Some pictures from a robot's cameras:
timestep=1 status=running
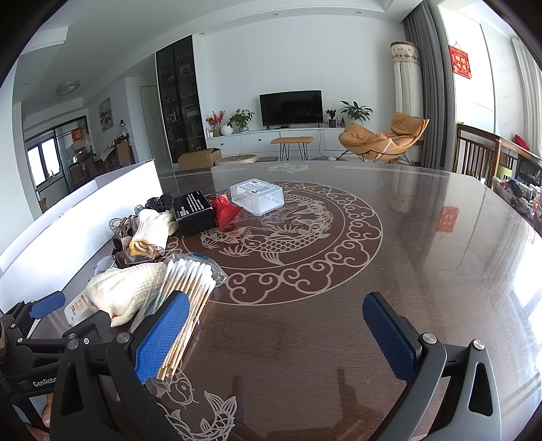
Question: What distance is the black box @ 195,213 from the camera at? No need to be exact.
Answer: The black box @ 195,213 sits 30 cm from the camera.

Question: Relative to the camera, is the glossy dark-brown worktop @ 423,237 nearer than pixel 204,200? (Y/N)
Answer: Y.

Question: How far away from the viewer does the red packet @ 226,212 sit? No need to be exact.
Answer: In this image, the depth of the red packet @ 226,212 is roughly 30 cm.

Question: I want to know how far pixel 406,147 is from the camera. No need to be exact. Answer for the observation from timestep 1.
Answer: The distance between the lens and pixel 406,147 is 156 cm.

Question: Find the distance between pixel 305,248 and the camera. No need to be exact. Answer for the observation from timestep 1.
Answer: The distance from the camera to pixel 305,248 is 26 cm.

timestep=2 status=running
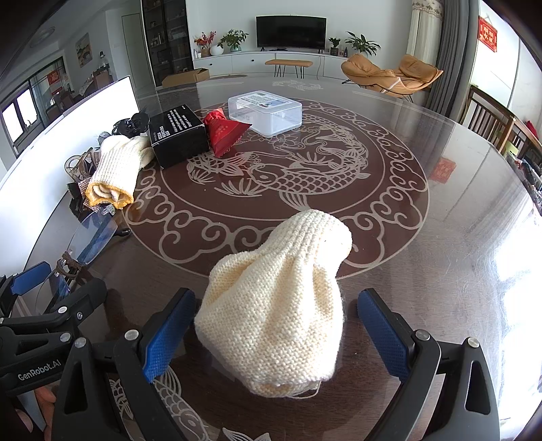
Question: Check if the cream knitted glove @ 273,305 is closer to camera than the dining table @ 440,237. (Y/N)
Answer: Y.

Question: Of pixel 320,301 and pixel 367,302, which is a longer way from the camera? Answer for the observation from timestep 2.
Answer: Between pixel 320,301 and pixel 367,302, the greater distance from the camera belongs to pixel 367,302.

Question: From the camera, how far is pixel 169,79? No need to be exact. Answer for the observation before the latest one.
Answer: Pixel 169,79 is at a depth of 247 cm.

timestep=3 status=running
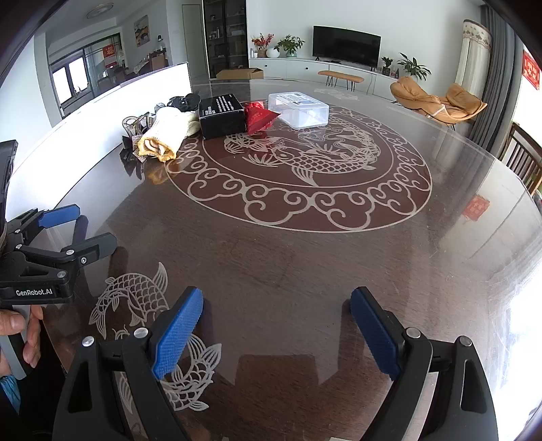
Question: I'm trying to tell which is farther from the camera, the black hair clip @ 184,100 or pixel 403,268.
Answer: Between the black hair clip @ 184,100 and pixel 403,268, the greater distance from the camera belongs to the black hair clip @ 184,100.

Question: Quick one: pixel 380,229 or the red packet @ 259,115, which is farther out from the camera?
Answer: In terms of distance to the camera, between the red packet @ 259,115 and pixel 380,229 the larger belongs to the red packet @ 259,115.

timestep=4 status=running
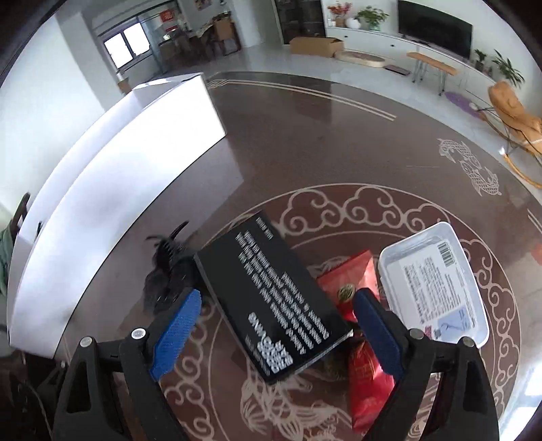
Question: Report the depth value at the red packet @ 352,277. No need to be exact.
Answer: Along the camera's viewing axis, the red packet @ 352,277 is 12 cm out.

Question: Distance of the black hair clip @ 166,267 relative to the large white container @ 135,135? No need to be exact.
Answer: distance from the large white container @ 135,135 to the black hair clip @ 166,267 is roughly 14 cm

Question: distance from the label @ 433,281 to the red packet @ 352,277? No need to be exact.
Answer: The Euclidean distance from the label @ 433,281 to the red packet @ 352,277 measures 6 cm.

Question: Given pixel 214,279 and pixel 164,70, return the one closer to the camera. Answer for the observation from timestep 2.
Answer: Looking at pixel 214,279 and pixel 164,70, the camera sits closer to pixel 214,279.

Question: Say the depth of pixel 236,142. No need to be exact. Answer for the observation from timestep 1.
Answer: Measured from the camera, pixel 236,142 is 284 cm away.

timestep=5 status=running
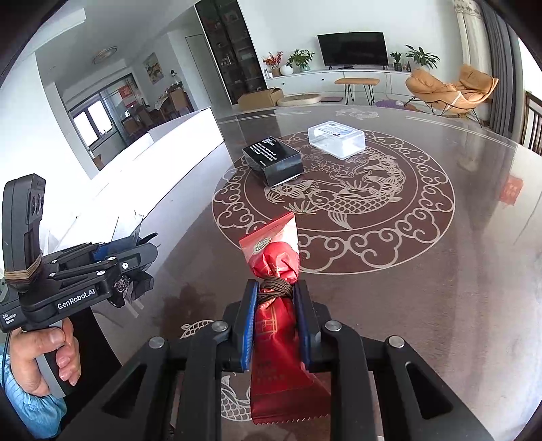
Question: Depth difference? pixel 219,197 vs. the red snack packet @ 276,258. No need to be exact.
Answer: The front-to-back separation from the red snack packet @ 276,258 back to pixel 219,197 is 20 cm.

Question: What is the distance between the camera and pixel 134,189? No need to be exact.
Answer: The distance between the lens and pixel 134,189 is 31 cm.

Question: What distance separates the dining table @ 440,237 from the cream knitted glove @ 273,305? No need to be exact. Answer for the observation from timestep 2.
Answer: The 3D distance between the dining table @ 440,237 and the cream knitted glove @ 273,305 comes to 17 cm.

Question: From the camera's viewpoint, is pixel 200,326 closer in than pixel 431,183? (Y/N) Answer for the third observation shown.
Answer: Y.

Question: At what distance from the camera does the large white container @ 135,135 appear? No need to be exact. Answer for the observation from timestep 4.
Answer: The z-distance from the camera to the large white container @ 135,135 is 17 cm.

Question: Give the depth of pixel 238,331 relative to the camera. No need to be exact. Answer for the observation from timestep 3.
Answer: The distance from the camera to pixel 238,331 is 11 cm.

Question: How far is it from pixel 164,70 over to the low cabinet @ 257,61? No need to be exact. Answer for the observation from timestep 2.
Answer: distance from pixel 164,70 to the low cabinet @ 257,61 is roughly 156 cm

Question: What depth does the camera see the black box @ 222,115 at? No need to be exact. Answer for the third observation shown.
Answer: From where the picture was taken, the black box @ 222,115 is about 23 cm away.

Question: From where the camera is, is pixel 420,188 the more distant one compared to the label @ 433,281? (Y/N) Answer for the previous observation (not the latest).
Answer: Y.

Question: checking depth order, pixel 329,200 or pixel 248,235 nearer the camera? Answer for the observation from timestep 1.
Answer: From the camera's viewpoint, the closer of pixel 329,200 and pixel 248,235 is pixel 248,235.

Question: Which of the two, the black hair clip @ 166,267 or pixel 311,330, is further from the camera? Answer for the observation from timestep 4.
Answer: Between pixel 311,330 and the black hair clip @ 166,267, the one that lies farther from the camera is the black hair clip @ 166,267.

